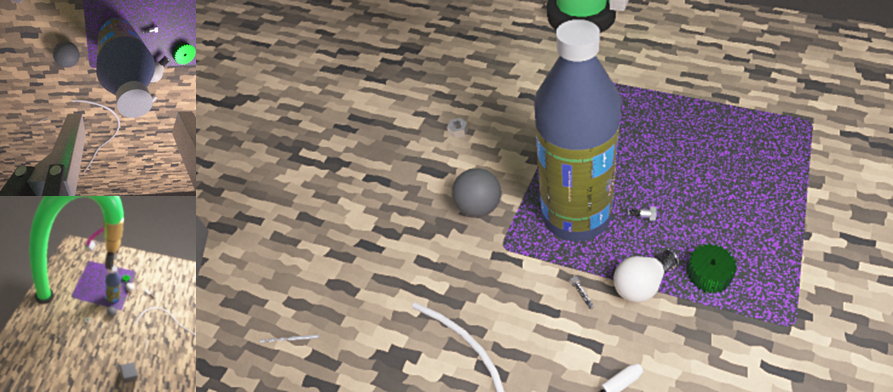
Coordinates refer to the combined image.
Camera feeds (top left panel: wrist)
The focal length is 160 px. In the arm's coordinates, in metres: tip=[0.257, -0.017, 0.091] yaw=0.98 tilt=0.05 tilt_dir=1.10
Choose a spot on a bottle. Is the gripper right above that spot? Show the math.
Bottle: at (125, 67)
Spot straight below the gripper: (125, 102)
Offset right in the image ≈ 0.004 m
Offset up in the image ≈ 0.016 m
Image right, in the arm's axes = (cos(yaw), sin(yaw)) = (cos(0.98), sin(0.98)) = (0.557, 0.830)
Image up, in the arm's axes = (-sin(yaw), cos(yaw)) = (-0.830, 0.557)
Move = offset right × image right + offset up × image up = 0.004 × (0.557, 0.830) + 0.016 × (-0.830, 0.557) = (-0.011, 0.012) m
New position = tip + move = (0.257, -0.017) + (-0.011, 0.012) = (0.246, -0.005) m
Distance to move = √((-0.011)² + 0.012²) = 0.016 m
Lined up (within 0.02 m)? 0.016 < 0.02, so yes
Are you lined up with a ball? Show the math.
Ball: at (66, 54)
Spot straight below the gripper: (125, 102)
Offset right in the image ≈ -0.078 m
Offset up in the image ≈ -0.016 m, after correcting for the viewing angle (in raw pixels, the point is above the landing spot)
Image right, in the arm's axes = (cos(yaw), sin(yaw)) = (cos(0.98), sin(0.98)) = (0.557, 0.830)
Image up, in the arm's axes = (-sin(yaw), cos(yaw)) = (-0.830, 0.557)
Move = offset right × image right + offset up × image up = -0.078 × (0.557, 0.830) + (-0.016) × (-0.830, 0.557) = (-0.030, -0.074) m
New position = tip + move = (0.257, -0.017) + (-0.030, -0.074) = (0.227, -0.091) m
Distance to move = √((-0.030)² + (-0.074)²) = 0.080 m
Lined up (within 0.02 m)? 0.080 ≥ 0.02, so no
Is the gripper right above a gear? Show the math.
Gear: at (183, 53)
Spot straight below the gripper: (125, 102)
Offset right in the image ≈ 0.134 m
Offset up in the image ≈ -0.032 m, after correcting for the viewing angle (in raw pixels, the point is above the landing spot)
Image right, in the arm's axes = (cos(yaw), sin(yaw)) = (cos(0.98), sin(0.98)) = (0.557, 0.830)
Image up, in the arm's axes = (-sin(yaw), cos(yaw)) = (-0.830, 0.557)
Move = offset right × image right + offset up × image up = 0.134 × (0.557, 0.830) + (-0.032) × (-0.830, 0.557) = (0.101, 0.093) m
New position = tip + move = (0.257, -0.017) + (0.101, 0.093) = (0.358, 0.076) m
Distance to move = √(0.101² + 0.093²) = 0.137 m
Lined up (within 0.02 m)? 0.137 ≥ 0.02, so no
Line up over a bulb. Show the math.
Bulb: at (159, 69)
Spot straight below the gripper: (125, 102)
Offset right in the image ≈ 0.089 m
Offset up in the image ≈ -0.056 m, after correcting for the viewing angle (in raw pixels, the point is above the landing spot)
Image right, in the arm's axes = (cos(yaw), sin(yaw)) = (cos(0.98), sin(0.98)) = (0.557, 0.830)
Image up, in the arm's axes = (-sin(yaw), cos(yaw)) = (-0.830, 0.557)
Move = offset right × image right + offset up × image up = 0.089 × (0.557, 0.830) + (-0.056) × (-0.830, 0.557) = (0.096, 0.043) m
New position = tip + move = (0.257, -0.017) + (0.096, 0.043) = (0.353, 0.026) m
Distance to move = √(0.096² + 0.043²) = 0.105 m
Already lined up (within 0.02 m)? 0.105 ≥ 0.02, so no
